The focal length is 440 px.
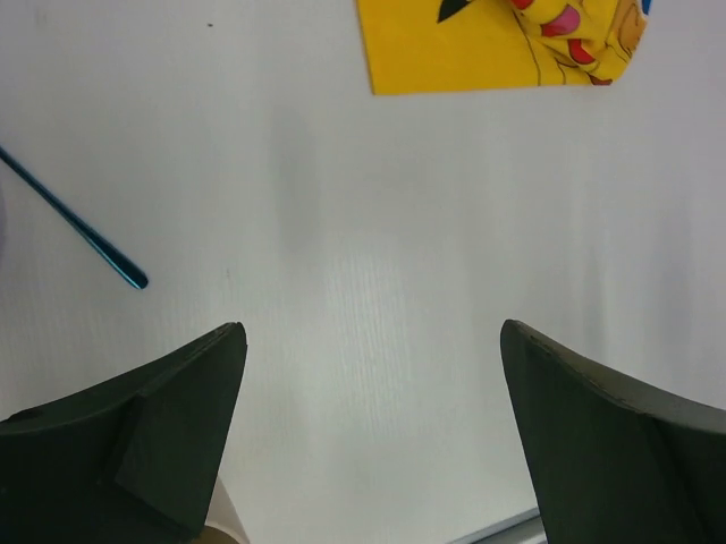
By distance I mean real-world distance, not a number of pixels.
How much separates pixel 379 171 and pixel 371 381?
175 millimetres

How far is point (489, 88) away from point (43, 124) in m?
0.35

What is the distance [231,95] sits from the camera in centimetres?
31.9

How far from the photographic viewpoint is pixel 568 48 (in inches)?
16.68

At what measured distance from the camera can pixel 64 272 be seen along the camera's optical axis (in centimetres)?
28.4

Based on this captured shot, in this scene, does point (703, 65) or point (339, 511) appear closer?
point (339, 511)

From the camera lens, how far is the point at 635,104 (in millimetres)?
482

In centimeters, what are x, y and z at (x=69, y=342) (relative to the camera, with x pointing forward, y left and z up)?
(28.7, 19.6, -4.6)

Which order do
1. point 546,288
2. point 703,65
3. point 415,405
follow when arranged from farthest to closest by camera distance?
point 703,65, point 546,288, point 415,405

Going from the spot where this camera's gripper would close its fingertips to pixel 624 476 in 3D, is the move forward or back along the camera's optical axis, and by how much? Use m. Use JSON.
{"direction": "back", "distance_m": 0.074}

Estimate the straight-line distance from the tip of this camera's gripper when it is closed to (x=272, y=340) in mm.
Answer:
206

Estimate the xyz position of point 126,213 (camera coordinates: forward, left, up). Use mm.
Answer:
(296, 163, 40)

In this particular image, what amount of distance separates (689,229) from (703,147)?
0.10 meters

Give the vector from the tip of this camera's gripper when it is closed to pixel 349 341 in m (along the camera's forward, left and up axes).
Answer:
(0.214, 0.016, -0.037)

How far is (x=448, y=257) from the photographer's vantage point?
0.39 meters

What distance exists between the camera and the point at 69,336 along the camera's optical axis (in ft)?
0.94

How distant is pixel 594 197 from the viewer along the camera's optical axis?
0.46m

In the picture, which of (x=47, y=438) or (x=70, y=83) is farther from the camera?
(x=70, y=83)

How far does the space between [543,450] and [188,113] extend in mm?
304

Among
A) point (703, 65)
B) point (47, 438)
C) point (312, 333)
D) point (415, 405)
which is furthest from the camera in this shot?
point (703, 65)

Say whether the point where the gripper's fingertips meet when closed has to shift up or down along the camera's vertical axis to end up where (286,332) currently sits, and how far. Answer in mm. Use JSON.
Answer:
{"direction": "down", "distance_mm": 27}

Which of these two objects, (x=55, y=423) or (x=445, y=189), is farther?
(x=445, y=189)

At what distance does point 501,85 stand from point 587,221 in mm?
167

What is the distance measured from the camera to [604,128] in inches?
18.30

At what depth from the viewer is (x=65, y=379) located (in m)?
0.29

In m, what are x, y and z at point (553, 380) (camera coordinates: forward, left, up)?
(0.105, -0.044, -0.026)
